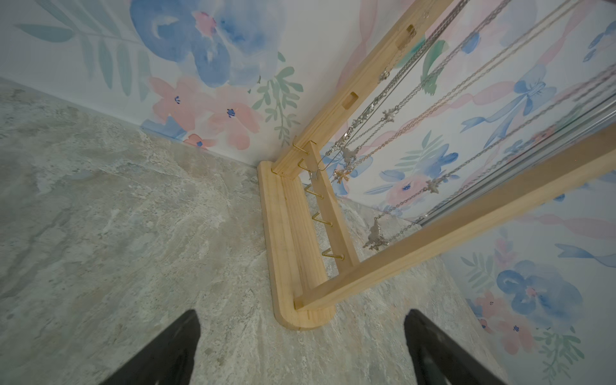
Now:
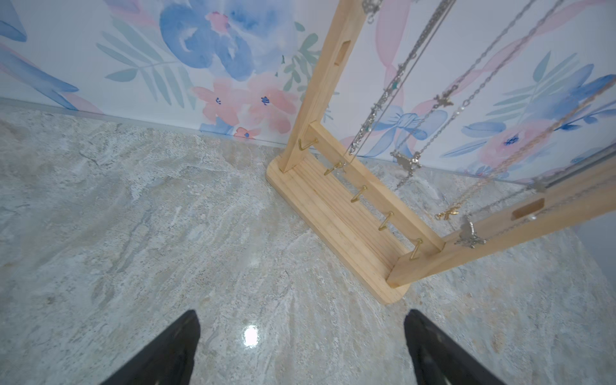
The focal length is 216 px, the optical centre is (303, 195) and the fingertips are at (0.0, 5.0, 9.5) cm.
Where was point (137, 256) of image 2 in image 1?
[43, 272]
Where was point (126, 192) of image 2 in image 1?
[26, 182]
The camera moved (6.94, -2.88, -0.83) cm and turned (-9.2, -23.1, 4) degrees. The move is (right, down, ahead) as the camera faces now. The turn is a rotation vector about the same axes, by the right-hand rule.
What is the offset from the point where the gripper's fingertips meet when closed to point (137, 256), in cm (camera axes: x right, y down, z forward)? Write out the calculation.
In image 1: (43, 272)
Lens distortion: small
Corrected for the turn = (43, 272) rotated by (9.2, 23.1, -4) degrees = (200, 229)
Disparity in x = 200 - 137 = 63 px
Pixels from centre = 200 - 303 = -103 px
Depth = (focal length * move right - pixels from centre * move ahead) / disparity = (216 * 6.94 - (-103) * (-0.83)) / 63 = (1499.04 - 85.49) / 63 = 1413.55 / 63 = 22.4 cm
Right of the camera ~ -17.3 cm
Down from the camera ~ 5.9 cm
From the fingertips = (right, down, depth) - fingertips = (-17.3, 5.9, 22.4) - (0.0, 5.0, 9.5) = (-17.3, 0.9, 12.9) cm
Would the fingertips close on that exact spot? no
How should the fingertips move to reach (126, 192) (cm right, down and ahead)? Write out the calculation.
In image 1: (26, 182)
Lens distortion: small
Corrected for the turn = (26, 182) rotated by (9.2, 23.1, -4) degrees = (180, 167)
Disparity in x = 180 - 126 = 54 px
Pixels from centre = 180 - 303 = -123 px
Depth = (focal length * move right - pixels from centre * move ahead) / disparity = (216 * 6.94 - (-123) * (-0.83)) / 54 = (1499.04 - 102.09) / 54 = 1396.95 / 54 = 25.9 cm
Right of the camera ~ -21.4 cm
Down from the camera ~ -0.3 cm
From the fingertips = (right, down, depth) - fingertips = (-21.4, -0.3, 25.9) - (0.0, 5.0, 9.5) = (-21.4, -5.3, 16.4) cm
Would the fingertips close on that exact spot? no
